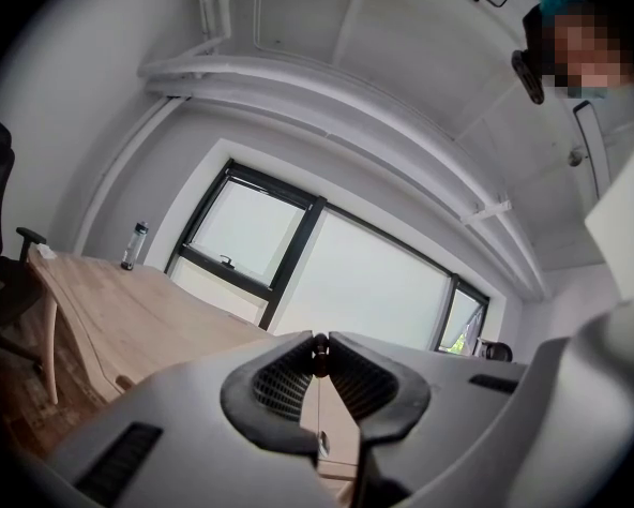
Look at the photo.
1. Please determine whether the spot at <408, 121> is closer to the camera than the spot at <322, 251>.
Yes.
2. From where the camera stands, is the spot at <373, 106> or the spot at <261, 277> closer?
spot at <373, 106>
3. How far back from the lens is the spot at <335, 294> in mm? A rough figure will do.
1337
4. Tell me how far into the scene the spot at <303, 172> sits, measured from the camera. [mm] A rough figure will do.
1113
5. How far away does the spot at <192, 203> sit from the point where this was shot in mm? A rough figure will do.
1091
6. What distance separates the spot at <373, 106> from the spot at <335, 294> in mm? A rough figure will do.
1344
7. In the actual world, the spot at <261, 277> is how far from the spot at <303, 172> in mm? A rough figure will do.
881
